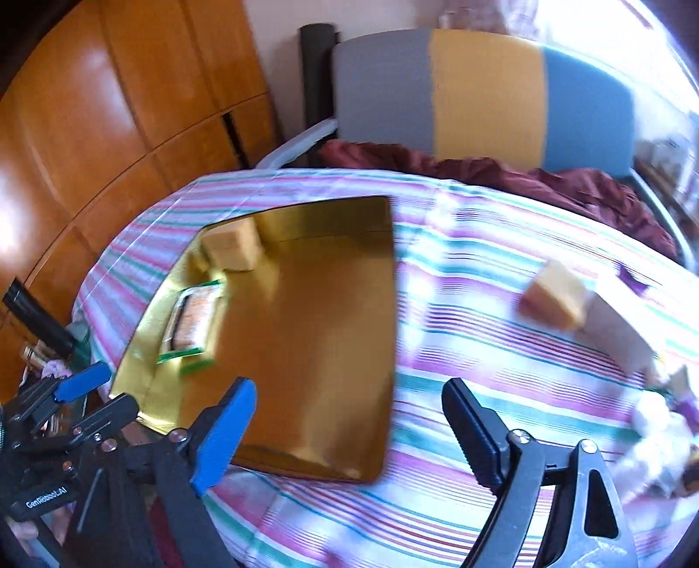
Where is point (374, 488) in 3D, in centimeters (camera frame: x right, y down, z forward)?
(1.8, 12.7, 15.6)

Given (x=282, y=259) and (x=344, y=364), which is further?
(x=282, y=259)

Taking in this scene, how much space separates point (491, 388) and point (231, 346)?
0.808ft

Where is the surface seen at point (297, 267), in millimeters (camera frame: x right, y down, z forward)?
(-59, -45, 310)

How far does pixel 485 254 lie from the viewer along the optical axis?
0.272 m

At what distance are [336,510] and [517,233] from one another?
1.168ft

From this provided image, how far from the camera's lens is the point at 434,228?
315mm

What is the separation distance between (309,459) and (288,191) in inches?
16.97

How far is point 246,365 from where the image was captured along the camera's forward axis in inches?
9.46

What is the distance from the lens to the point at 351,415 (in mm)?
195

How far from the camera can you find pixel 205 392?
0.229 m

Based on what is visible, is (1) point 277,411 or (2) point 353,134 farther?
(2) point 353,134

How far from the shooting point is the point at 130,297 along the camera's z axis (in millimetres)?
369

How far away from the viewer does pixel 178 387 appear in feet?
0.777

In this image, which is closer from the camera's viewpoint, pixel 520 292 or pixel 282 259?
pixel 520 292

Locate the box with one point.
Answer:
(620,328)

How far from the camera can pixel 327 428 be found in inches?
7.55

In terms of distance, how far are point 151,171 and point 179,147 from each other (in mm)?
155
